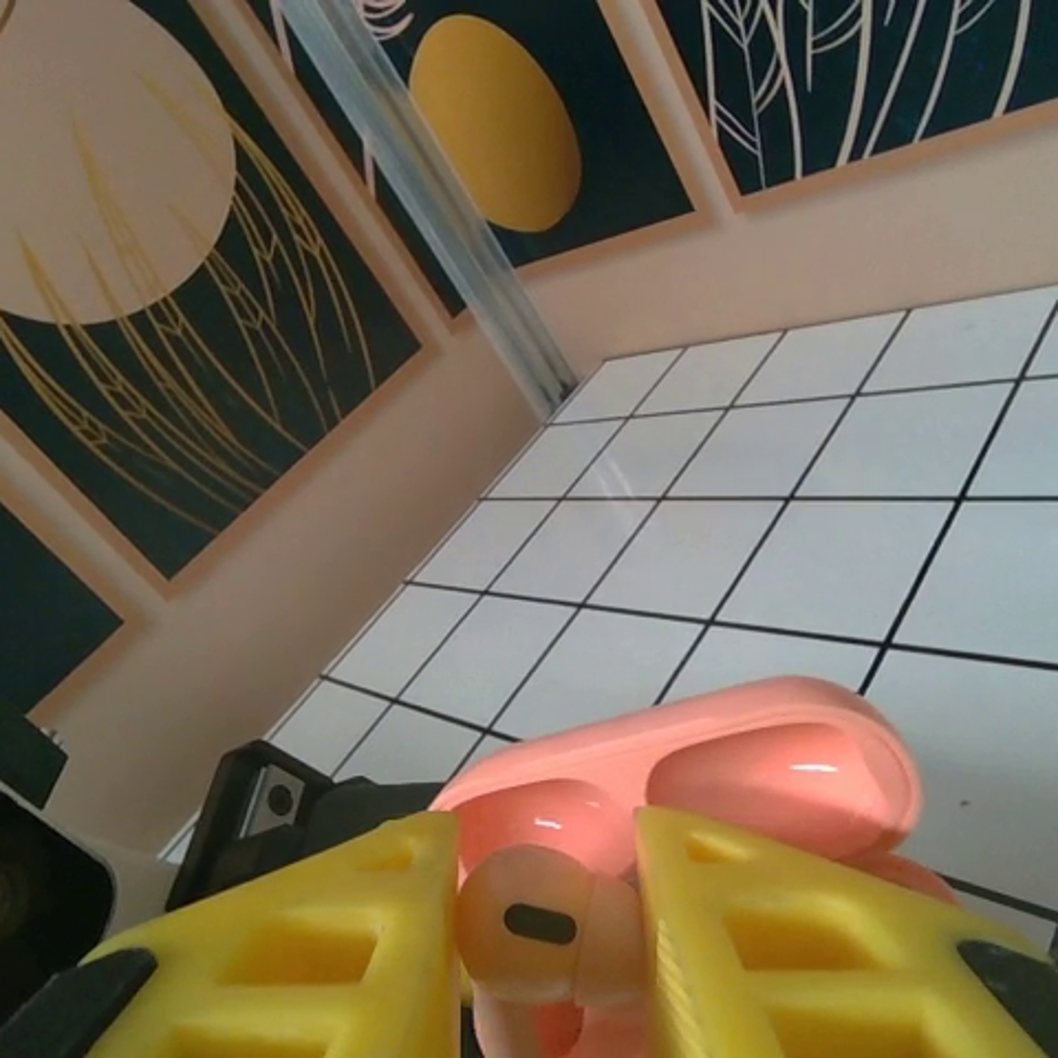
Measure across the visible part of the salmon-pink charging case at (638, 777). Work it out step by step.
Physical span ≈ 5.3 cm
Opposite edges: (457, 779), (917, 775)
Span in the image = √((917 - 457)² + (779 - 775)²) = 460 px
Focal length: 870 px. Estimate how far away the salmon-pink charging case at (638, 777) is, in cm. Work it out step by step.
Distance = focal length · physical span / span in the image = 870 · 5.3 / 460 = 10.0 cm
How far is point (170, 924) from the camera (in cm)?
6.8
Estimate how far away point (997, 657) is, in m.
0.357
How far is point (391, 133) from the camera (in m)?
0.752
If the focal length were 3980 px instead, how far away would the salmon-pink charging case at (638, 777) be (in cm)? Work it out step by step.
Distance = focal length · physical span / span in the image = 3980 · 5.3 / 460 = 45.9 cm
